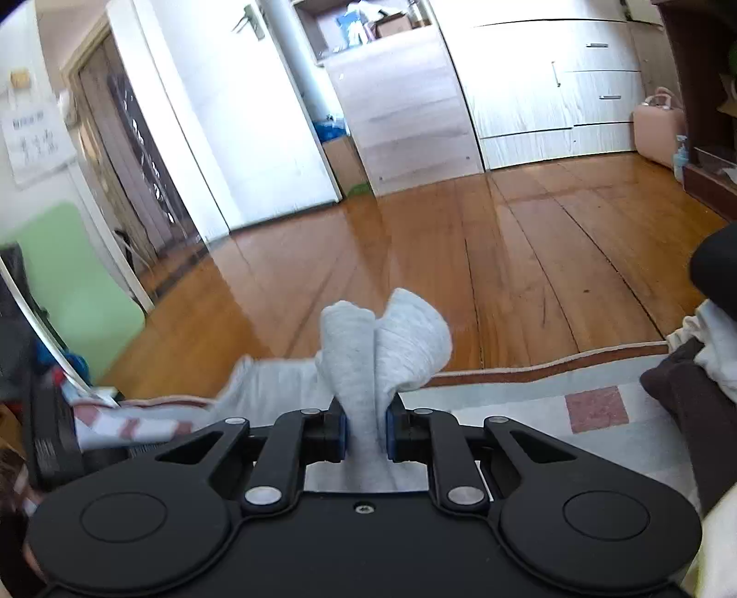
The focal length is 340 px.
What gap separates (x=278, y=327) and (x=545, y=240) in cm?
59.8

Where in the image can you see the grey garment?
[387, 341]

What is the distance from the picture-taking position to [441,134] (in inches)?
44.56

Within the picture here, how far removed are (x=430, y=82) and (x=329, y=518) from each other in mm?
1337

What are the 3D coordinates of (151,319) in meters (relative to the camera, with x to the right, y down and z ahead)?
(-0.811, -0.005, 1.150)

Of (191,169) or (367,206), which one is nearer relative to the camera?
(367,206)

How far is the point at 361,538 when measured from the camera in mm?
49

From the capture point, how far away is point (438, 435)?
0.273ft

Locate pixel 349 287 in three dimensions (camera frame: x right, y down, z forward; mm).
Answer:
(-29, -72, 754)

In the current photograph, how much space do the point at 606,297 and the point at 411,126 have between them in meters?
1.002

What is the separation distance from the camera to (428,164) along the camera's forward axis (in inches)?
47.99

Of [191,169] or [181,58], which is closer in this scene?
[181,58]

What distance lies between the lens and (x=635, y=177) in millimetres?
740

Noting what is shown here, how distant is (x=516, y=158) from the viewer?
3.653ft

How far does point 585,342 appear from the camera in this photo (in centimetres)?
39.5

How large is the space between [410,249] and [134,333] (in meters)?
1.009

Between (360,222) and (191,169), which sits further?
(191,169)

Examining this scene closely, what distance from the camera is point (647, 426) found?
26.0 cm
